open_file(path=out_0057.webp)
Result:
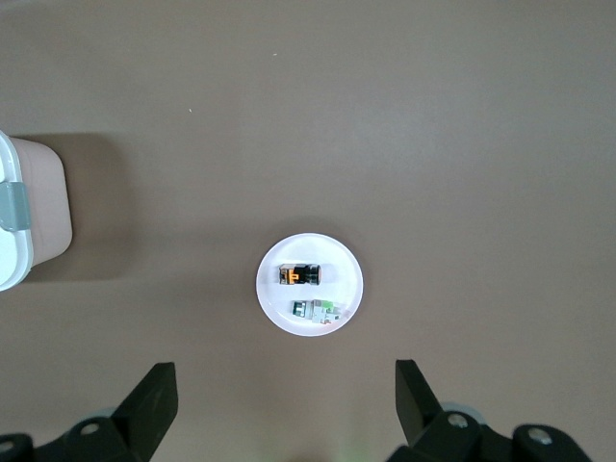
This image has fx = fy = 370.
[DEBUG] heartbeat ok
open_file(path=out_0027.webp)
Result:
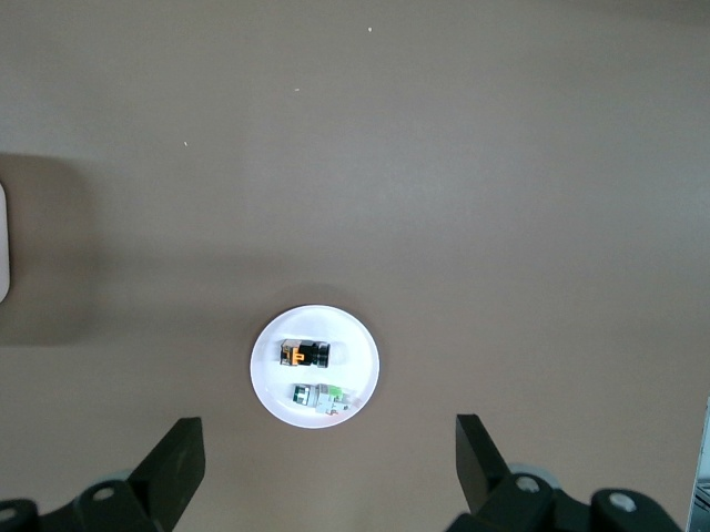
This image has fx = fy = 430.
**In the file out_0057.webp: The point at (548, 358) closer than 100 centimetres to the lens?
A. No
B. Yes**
B

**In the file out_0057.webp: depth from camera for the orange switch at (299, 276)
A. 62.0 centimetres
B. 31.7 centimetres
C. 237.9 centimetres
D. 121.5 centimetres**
A

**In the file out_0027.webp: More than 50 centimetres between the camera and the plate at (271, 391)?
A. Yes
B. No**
A

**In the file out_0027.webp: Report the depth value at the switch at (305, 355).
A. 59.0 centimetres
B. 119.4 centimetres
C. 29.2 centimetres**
A

